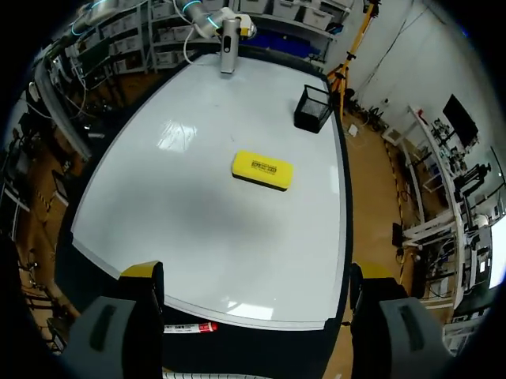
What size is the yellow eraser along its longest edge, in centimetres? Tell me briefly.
About 10.7 cm.
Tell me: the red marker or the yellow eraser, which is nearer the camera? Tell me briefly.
The red marker is nearer.
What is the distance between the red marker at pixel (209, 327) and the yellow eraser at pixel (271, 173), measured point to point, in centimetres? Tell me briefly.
It's about 28.4 cm.
